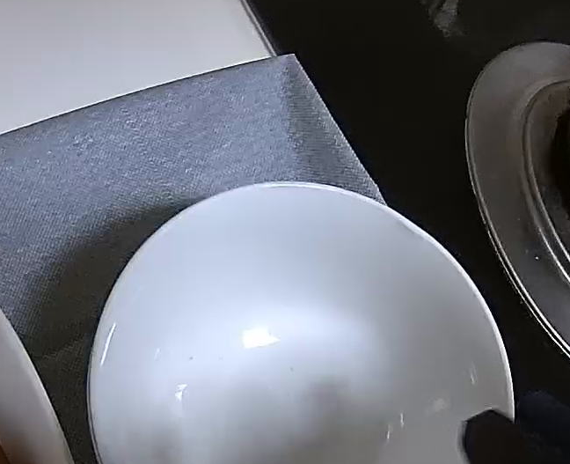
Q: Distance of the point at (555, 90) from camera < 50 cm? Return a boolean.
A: true
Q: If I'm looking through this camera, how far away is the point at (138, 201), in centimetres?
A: 24.2 cm.
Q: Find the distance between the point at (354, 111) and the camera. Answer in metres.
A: 0.294 m.
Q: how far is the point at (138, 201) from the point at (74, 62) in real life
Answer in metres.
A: Around 0.080 m, point to point.
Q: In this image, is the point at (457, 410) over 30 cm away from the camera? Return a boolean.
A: false
